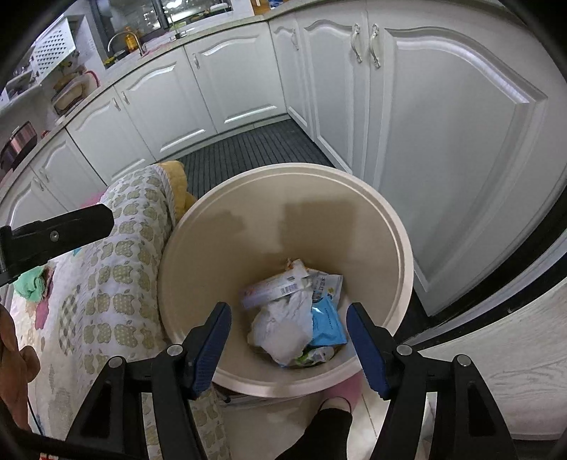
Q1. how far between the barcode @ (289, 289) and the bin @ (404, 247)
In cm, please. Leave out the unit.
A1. 22

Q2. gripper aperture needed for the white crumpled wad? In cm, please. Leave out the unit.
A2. 10

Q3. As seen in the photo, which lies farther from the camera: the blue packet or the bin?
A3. blue packet

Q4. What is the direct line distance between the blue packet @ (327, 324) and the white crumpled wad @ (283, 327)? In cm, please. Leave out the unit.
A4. 7

